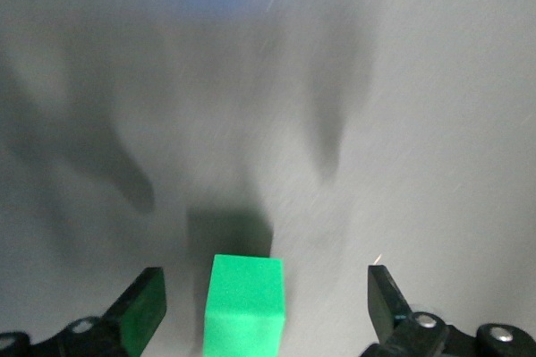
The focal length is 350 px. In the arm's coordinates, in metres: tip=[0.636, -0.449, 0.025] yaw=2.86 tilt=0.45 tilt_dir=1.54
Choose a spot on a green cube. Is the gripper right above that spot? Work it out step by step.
Green cube: pixel (243, 306)
Going straight down, the gripper lands at: (267, 288)
Error right in the picture ≈ -0.011 m
Error up in the picture ≈ 0.002 m
Picture right, in the arm's axes = (cos(yaw), sin(yaw)) = (cos(2.86), sin(2.86)) = (-0.961, 0.278)
Picture up, in the arm's axes = (-sin(yaw), cos(yaw)) = (-0.278, -0.961)
Move = error right × picture right + error up × picture up = -0.011 × (-0.961, 0.278) + 0.002 × (-0.278, -0.961) = (0.010, -0.005) m
Target = tip + move = (0.636, -0.449) + (0.010, -0.005) = (0.646, -0.454) m
Distance to move = √(0.010² + (-0.005)²) = 0.011 m
Lined up (within 0.02 m)? 0.011 < 0.02, so yes
